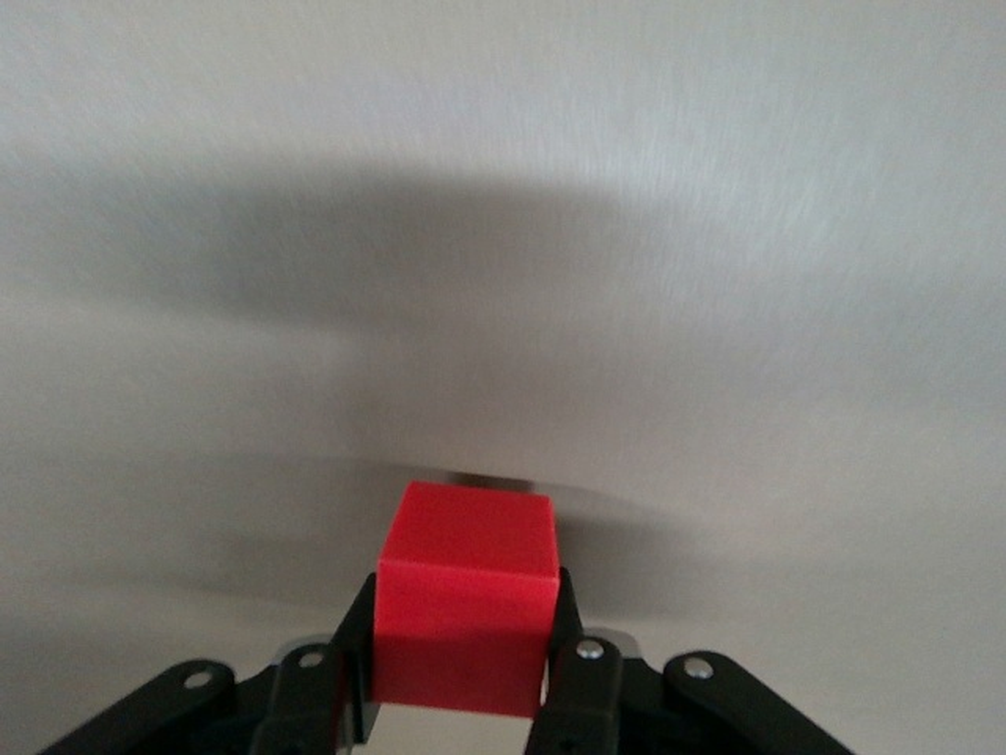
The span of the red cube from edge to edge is 1.4 inches.
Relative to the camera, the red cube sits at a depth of 4.8 inches.
